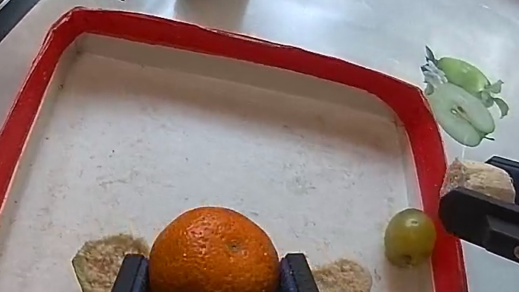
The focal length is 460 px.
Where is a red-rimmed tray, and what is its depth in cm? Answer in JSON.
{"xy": [236, 44], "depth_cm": 23.8}
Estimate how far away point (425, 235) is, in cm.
19.6
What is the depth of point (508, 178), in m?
0.158
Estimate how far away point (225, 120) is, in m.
0.239
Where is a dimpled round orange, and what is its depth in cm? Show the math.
Position in the image: (214, 273)
Endpoints: (149, 274), (279, 274)
Apparent size = 279 - 149 = 130 px
True size ~ 3.3 cm
Depth = focal length * true size / apparent size = 460 * 3.3 / 130 = 11.7 cm
